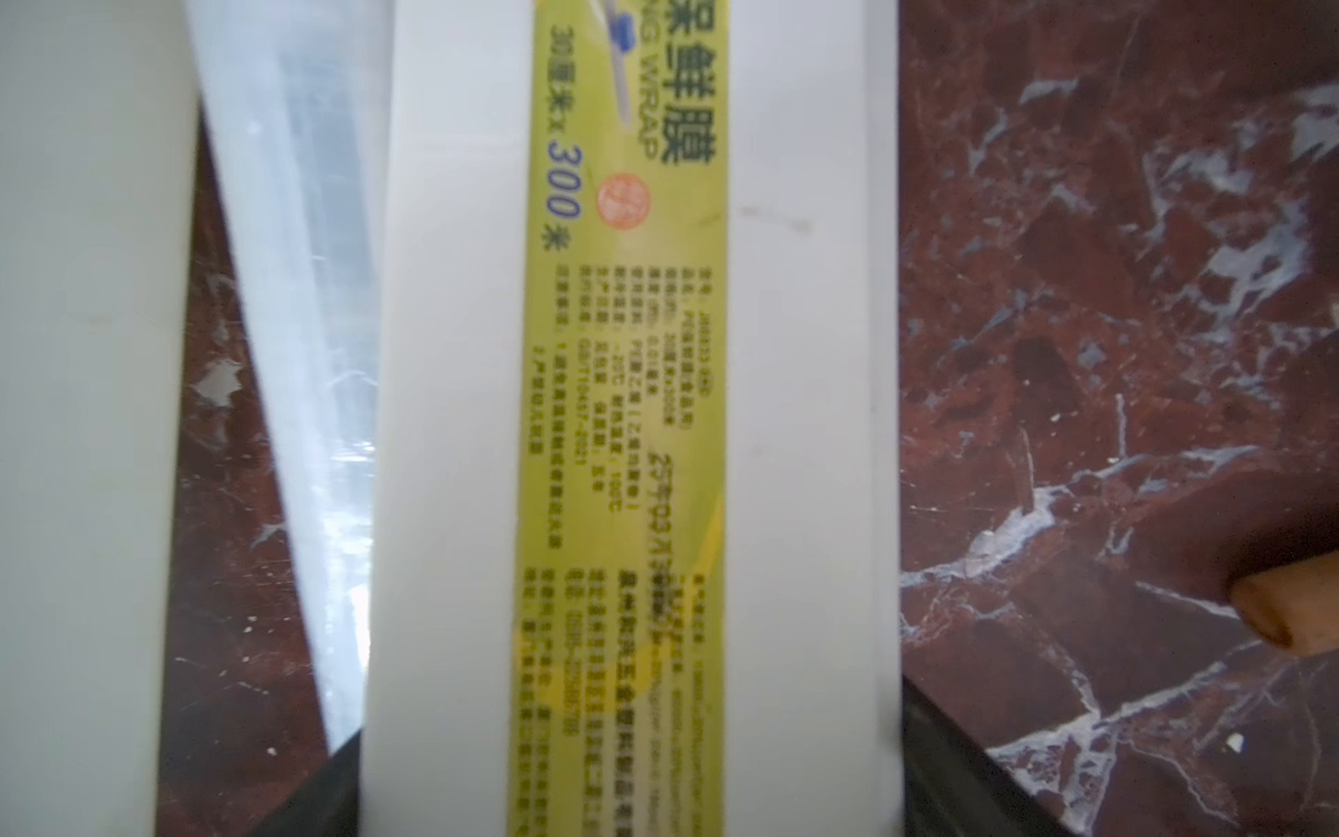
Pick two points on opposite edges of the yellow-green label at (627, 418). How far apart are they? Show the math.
Actual size: about 2.9 cm
Opposite edges: (523, 417), (723, 419)
Size in pixels = sqrt((723 - 523)^2 + (419 - 417)^2) = 200 px
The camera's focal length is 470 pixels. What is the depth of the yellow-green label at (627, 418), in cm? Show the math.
Distance from the camera = focal length * actual size / size in pixels = 470 * 2.9 / 200 = 6.8 cm
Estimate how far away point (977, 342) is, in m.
0.150
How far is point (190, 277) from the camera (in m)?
0.164
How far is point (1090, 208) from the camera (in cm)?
14.0
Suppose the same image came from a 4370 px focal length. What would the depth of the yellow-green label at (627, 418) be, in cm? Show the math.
Distance from the camera = focal length * actual size / size in pixels = 4370 * 2.9 / 200 = 63.4 cm
